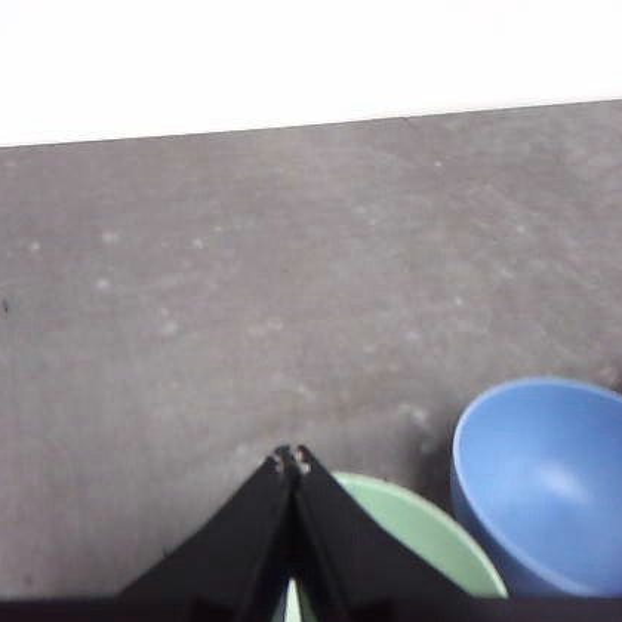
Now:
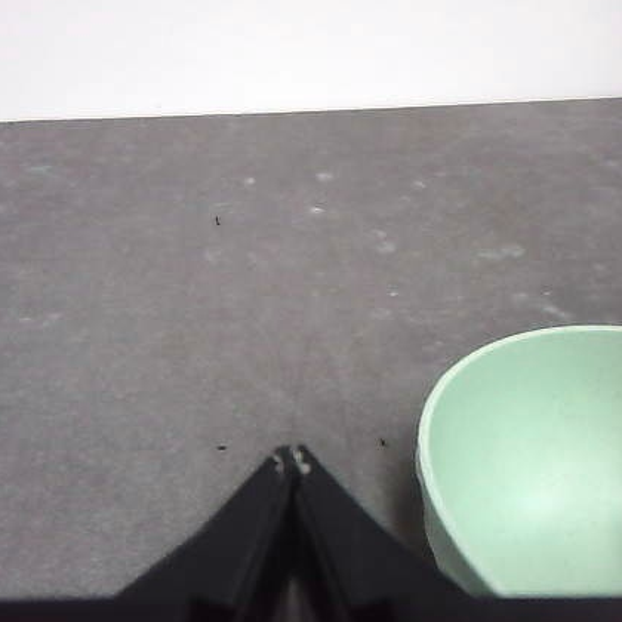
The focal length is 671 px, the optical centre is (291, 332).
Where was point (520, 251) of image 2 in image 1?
[281, 324]
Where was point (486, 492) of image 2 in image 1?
hidden
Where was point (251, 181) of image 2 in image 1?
[36, 247]
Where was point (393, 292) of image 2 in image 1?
[174, 383]
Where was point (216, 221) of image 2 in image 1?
[4, 306]
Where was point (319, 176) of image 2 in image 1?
[104, 237]
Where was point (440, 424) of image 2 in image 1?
hidden
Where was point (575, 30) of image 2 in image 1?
[332, 63]
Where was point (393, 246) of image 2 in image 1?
[175, 327]
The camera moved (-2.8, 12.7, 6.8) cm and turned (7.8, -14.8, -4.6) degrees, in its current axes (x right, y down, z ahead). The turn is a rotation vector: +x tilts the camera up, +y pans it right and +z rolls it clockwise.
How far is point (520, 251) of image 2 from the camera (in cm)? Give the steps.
Same point in image 1: (281, 324)
Lens distortion: small
With the camera's turn undone = (281, 324) rotated by (-7.8, 14.8, 4.6) degrees = (455, 424)
Parallax in y = 424 - 251 = 173 px
Pixels from centre = 424 - 332 = 92 px
Depth = (focal length * move down - pixels from centre * move ahead) / parallax = (671 * 12.7 - 92 * 6.8) / 173 = (8521.7 - 625.6) / 173 = 7896.1 / 173 = 45.6 cm
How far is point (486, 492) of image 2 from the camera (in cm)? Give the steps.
Same point in image 1: hidden, so can't triangulate
Depth: about 24.4 cm
